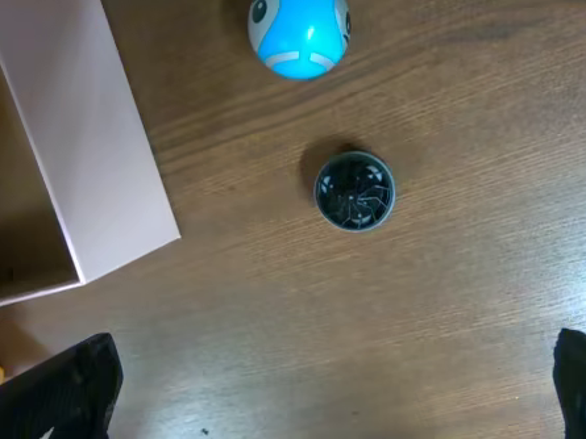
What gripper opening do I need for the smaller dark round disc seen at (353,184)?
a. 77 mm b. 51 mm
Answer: b.
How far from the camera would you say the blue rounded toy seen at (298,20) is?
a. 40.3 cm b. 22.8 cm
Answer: b.
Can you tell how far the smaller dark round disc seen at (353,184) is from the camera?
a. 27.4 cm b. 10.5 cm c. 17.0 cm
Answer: a.
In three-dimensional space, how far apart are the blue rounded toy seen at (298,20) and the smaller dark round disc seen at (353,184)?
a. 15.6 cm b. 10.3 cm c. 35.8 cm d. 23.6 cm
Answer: b.
